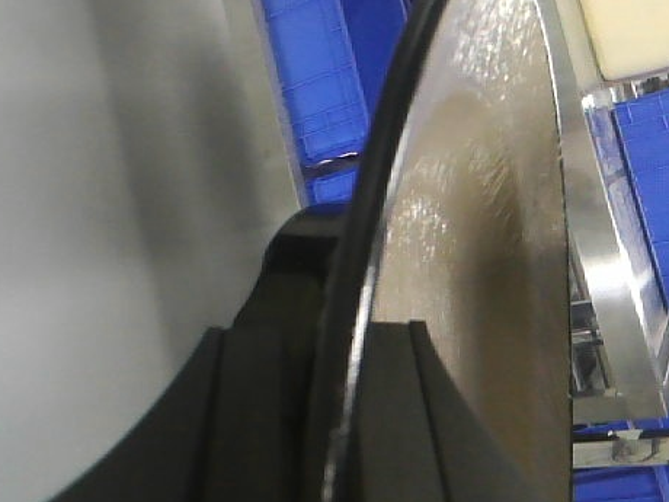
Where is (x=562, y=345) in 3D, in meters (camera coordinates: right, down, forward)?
(0.079, 0.033, 0.257)

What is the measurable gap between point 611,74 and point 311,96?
637 mm

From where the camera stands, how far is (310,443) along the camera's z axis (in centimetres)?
8.6

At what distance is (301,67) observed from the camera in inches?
54.13

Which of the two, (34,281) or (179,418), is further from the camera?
(34,281)

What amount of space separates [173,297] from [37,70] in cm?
73.1

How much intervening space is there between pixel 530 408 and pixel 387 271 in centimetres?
10.3

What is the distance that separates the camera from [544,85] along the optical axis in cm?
21.7

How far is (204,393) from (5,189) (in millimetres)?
1106

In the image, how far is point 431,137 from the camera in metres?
0.172

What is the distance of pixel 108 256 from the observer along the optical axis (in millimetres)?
1081

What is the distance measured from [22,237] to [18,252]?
0.028 m

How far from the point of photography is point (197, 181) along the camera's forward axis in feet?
4.402

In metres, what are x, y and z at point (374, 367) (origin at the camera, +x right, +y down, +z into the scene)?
(0.005, 0.016, 0.099)

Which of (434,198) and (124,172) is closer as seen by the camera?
(434,198)

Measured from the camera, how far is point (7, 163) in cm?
115.6

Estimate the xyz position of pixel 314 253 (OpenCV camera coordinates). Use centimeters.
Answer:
(-0.4, 0.1, 14.0)

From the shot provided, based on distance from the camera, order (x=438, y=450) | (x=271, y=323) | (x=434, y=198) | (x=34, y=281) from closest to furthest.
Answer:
(x=438, y=450) → (x=271, y=323) → (x=434, y=198) → (x=34, y=281)

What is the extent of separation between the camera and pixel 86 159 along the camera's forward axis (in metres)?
1.418

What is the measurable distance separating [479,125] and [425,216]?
33 millimetres

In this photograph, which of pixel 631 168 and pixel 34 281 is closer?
pixel 34 281

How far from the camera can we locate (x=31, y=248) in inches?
40.10

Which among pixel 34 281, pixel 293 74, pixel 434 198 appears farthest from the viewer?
pixel 293 74
